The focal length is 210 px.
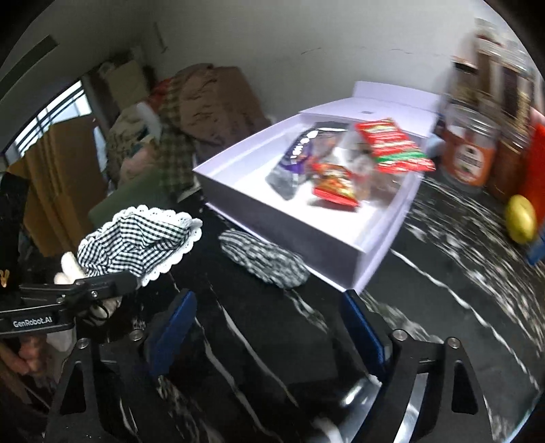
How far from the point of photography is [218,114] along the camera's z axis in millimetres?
676

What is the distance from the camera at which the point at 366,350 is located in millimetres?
74

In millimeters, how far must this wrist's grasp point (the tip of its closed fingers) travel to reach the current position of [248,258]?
54

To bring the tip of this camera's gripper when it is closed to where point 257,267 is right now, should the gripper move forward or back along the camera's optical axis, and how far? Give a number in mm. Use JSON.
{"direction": "forward", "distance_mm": 41}

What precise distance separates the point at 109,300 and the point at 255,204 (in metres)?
0.150

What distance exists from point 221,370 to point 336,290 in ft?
0.366

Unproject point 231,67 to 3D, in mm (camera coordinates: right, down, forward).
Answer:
(-159, -691, 666)

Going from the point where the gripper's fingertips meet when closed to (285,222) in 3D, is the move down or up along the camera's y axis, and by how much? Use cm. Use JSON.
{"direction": "up", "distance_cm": 4.5}

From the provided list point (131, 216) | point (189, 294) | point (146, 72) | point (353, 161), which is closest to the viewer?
point (189, 294)

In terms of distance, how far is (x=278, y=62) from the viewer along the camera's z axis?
0.580m

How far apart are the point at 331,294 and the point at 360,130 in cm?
20.6

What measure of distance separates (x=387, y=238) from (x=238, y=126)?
0.744 m

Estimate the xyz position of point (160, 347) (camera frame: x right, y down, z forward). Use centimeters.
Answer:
(-4.3, 4.5, 6.6)

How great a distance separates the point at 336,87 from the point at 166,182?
639mm

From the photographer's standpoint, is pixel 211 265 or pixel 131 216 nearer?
pixel 131 216

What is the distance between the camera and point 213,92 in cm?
63.8

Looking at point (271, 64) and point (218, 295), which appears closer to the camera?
point (218, 295)

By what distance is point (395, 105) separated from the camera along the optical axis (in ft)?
1.050

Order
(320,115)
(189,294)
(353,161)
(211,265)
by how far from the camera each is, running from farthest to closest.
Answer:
1. (320,115)
2. (353,161)
3. (211,265)
4. (189,294)

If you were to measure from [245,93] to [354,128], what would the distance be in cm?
64.3

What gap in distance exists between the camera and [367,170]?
203 millimetres

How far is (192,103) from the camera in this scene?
604mm

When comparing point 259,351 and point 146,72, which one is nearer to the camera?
point 259,351

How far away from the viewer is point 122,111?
137.2cm

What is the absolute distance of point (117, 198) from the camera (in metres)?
0.774

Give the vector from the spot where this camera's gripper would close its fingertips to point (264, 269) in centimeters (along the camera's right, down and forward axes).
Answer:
(-0.5, -0.7, 3.7)

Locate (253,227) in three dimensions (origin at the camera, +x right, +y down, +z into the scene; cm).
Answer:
(-1.6, -0.5, 21.6)
